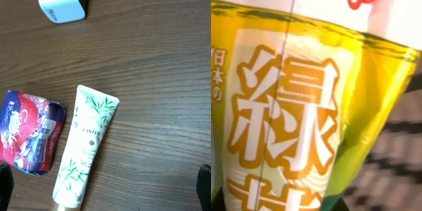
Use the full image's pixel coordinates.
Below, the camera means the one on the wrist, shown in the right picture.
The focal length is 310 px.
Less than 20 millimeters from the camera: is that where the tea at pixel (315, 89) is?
No

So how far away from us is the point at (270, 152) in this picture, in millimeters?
Its depth is about 63 millimeters.

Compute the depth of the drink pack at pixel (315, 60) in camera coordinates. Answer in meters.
0.062 meters.

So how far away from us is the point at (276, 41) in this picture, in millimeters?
Roughly 61 millimeters from the viewpoint.

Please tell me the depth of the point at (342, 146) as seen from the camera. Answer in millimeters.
71 millimeters or so.

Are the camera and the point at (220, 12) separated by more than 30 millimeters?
Yes

